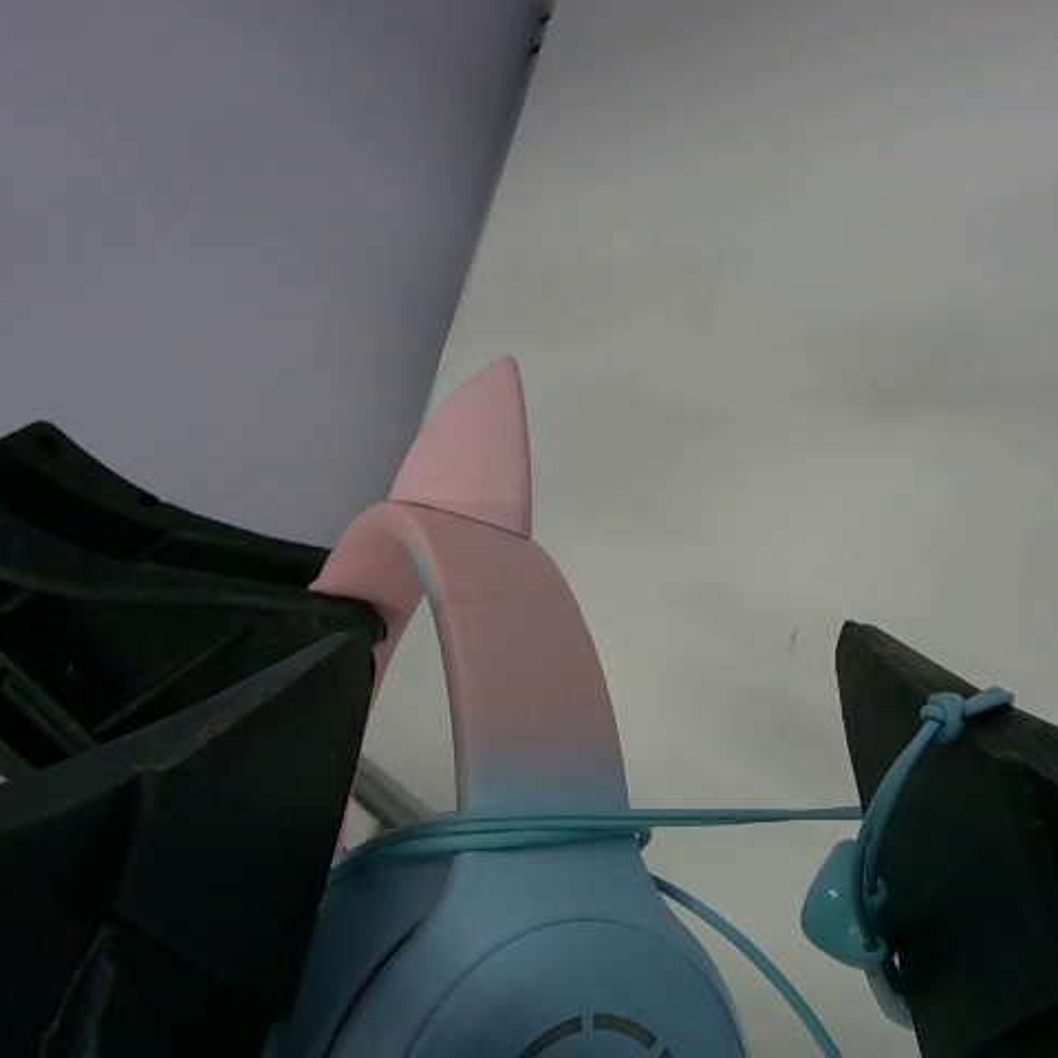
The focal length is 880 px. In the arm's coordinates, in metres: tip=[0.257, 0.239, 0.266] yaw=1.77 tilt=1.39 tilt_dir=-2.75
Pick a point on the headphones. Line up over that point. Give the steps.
Headphones: at (510, 926)
Spot straight below the gripper: (604, 647)
Offset right in the image ≈ 0.007 m, ignoring height (the point only appears left of the landing spot because of the viewpoint)
Offset up in the image ≈ -0.044 m
Image right, in the arm's axes = (cos(yaw), sin(yaw)) = (cos(1.77), sin(1.77)) = (-0.198, 0.980)
Image up, in the arm's axes = (-sin(yaw), cos(yaw)) = (-0.980, -0.198)
Move = offset right × image right + offset up × image up = 0.007 × (-0.198, 0.980) + (-0.044) × (-0.980, -0.198) = (0.042, 0.016) m
Goal = tip + move = (0.257, 0.239) + (0.042, 0.016) = (0.299, 0.255) m
Length of the move = √(0.042² + 0.016²) = 0.045 m
Already lined up (within 0.02 m)? 0.045 ≥ 0.02, so no
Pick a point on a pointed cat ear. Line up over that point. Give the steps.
Pointed cat ear: at (466, 468)
Spot straight below the gripper: (604, 647)
Offset right in the image ≈ -0.039 m
Offset up in the image ≈ 0.049 m
Image right, in the arm's axes = (cos(yaw), sin(yaw)) = (cos(1.77), sin(1.77)) = (-0.198, 0.980)
Image up, in the arm's axes = (-sin(yaw), cos(yaw)) = (-0.980, -0.198)
Move = offset right × image right + offset up × image up = -0.039 × (-0.198, 0.980) + 0.049 × (-0.980, -0.198) = (-0.040, -0.048) m
Goal = tip + move = (0.257, 0.239) + (-0.040, -0.048) = (0.217, 0.191) m
Length of the move = √((-0.040)² + (-0.048)²) = 0.062 m
Already lined up (within 0.02 m)? 0.062 ≥ 0.02, so no
